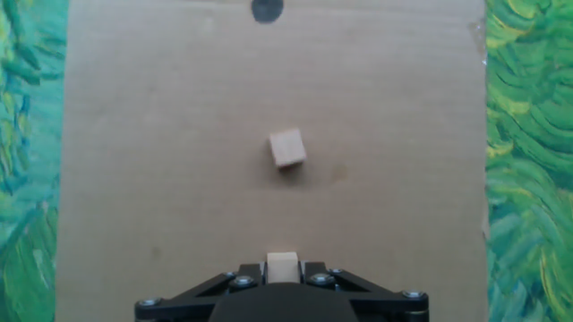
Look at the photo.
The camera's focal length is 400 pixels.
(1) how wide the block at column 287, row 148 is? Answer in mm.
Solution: 20 mm
